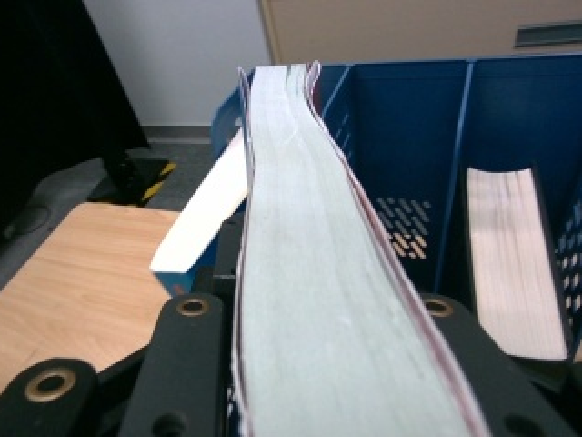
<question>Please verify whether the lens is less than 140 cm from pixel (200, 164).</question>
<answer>Nope.</answer>
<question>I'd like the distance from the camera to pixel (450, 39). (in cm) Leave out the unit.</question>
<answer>131.5</answer>
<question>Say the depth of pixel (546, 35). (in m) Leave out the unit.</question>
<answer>1.247</answer>
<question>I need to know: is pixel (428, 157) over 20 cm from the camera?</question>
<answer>Yep.</answer>
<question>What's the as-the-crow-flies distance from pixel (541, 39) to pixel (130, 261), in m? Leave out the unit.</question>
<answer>1.349</answer>
